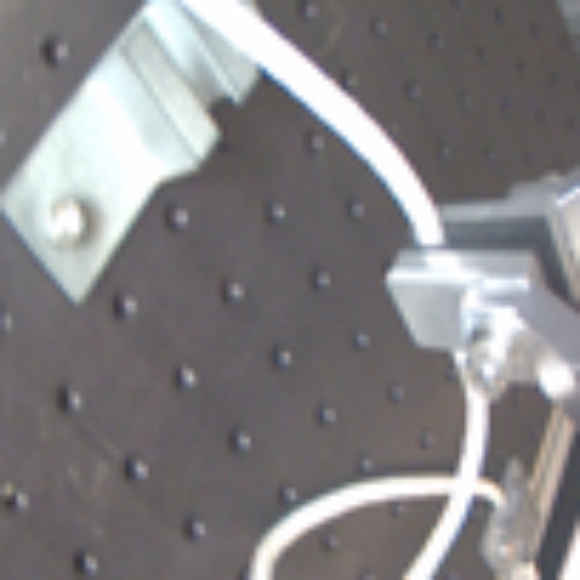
What is the distance between the camera and the clip located at 110,122? (in millimetres) Answer in JSON.
=> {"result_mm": 154}
The point at 207,577 closer than the point at 514,173? Answer in JSON.
=> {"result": true}
Depth estimate for the point at 76,565, please. (in millimetres) Answer in JSON.
=> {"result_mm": 153}
how far away is the point at 224,548 from the camera in this shot
(in millimetres) Answer in JSON.
=> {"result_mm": 181}
camera to the point at 65,173 distance pls
(in millimetres) Answer in JSON.
=> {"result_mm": 148}
What depth does the camera see the point at 93,207 at? (in millimetres) Answer in JSON.
=> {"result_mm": 153}
